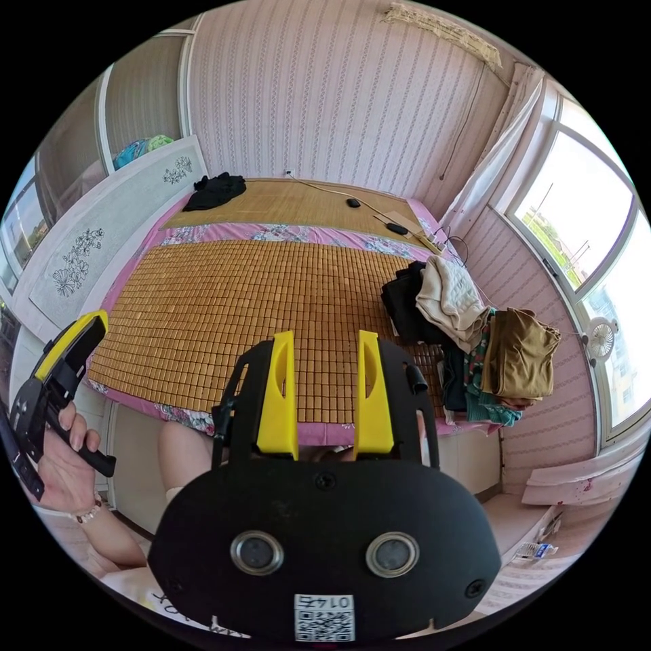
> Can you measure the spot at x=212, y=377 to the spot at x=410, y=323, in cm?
approx. 74.8cm
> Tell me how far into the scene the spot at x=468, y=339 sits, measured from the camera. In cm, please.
approx. 55.8cm
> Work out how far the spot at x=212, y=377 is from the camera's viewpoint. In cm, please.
approx. 60.1cm
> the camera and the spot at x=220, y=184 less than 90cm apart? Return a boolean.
false
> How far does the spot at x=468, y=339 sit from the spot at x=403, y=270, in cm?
approx. 36.2cm
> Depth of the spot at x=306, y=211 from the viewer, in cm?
approx. 120.0cm
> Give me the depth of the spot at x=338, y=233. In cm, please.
approx. 110.1cm
